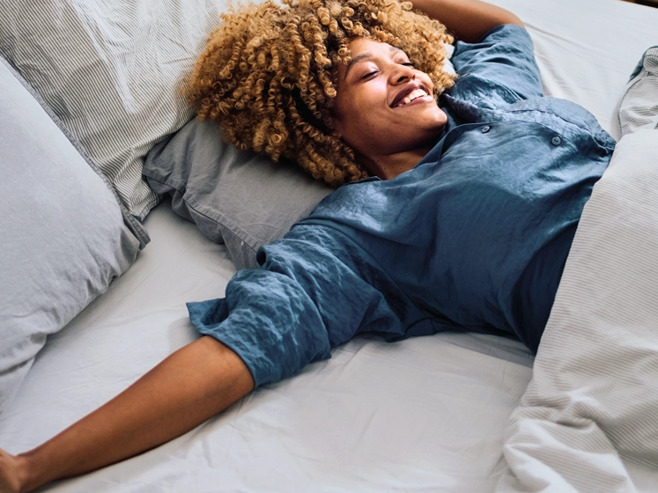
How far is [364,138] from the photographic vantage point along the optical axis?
1.32m

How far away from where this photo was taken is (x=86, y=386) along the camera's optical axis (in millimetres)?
1022

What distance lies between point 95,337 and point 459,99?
731 millimetres

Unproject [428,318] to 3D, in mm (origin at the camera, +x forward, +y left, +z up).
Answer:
(1161, -147, -107)

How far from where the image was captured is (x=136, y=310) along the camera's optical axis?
116 cm

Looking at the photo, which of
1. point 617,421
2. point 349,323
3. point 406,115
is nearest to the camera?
point 617,421

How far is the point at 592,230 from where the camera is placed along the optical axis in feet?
3.39

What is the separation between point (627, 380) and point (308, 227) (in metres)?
0.49

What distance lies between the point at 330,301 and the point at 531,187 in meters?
0.33

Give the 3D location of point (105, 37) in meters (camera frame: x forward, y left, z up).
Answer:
(1.29, 0.38, 0.35)

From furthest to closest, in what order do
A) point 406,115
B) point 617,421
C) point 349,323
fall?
1. point 406,115
2. point 349,323
3. point 617,421

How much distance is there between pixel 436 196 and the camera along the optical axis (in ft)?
3.74

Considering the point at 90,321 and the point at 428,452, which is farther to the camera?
the point at 90,321

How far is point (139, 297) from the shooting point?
1.18 metres

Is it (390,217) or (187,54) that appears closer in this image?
(390,217)

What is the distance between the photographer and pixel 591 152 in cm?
125

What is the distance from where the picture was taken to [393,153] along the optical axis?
4.38ft

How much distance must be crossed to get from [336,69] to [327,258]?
1.26 feet

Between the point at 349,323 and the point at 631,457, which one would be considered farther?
the point at 349,323

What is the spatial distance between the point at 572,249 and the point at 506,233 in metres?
0.10

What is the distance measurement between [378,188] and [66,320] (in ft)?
1.68

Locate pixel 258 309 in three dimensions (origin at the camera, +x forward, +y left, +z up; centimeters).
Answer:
(103, 9, -8)

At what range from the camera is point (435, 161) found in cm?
125
